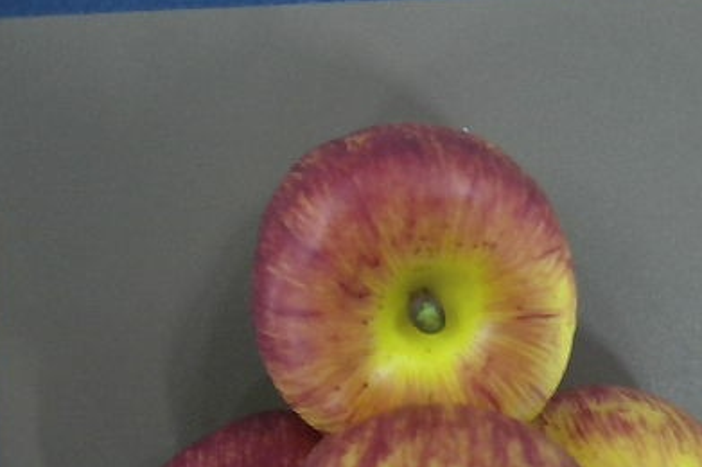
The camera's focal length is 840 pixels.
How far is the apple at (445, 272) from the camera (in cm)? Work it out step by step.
True span: about 6.3 cm
Endpoints: (254, 284), (571, 265)
Span in the image = sqrt((571 - 254)^2 + (284 - 265)^2) = 318 px
Distance = focal length * true span / span in the image = 840 * 6.3 / 318 = 16.6 cm
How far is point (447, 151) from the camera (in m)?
0.16
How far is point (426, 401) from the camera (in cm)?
15.9
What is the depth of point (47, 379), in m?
0.21
